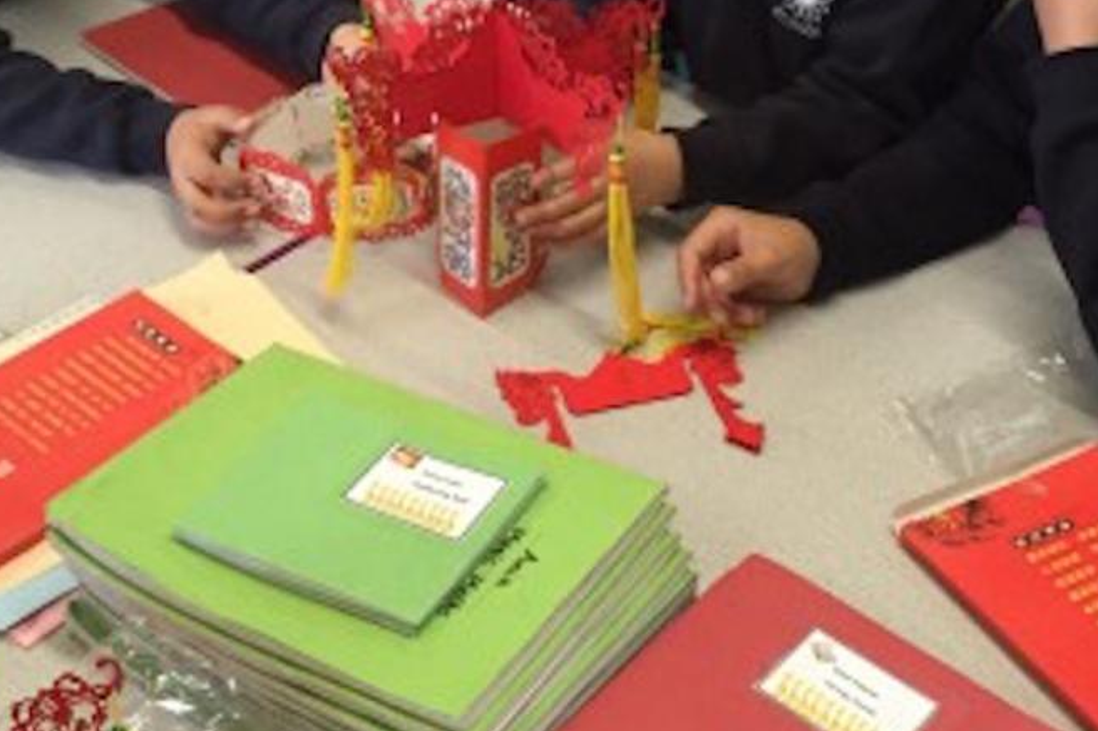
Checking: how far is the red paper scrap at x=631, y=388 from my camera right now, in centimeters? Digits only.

147.8

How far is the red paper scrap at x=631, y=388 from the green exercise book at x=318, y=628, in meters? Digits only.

0.296

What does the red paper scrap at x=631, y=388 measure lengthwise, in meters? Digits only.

0.124

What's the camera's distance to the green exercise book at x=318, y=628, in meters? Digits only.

1.226

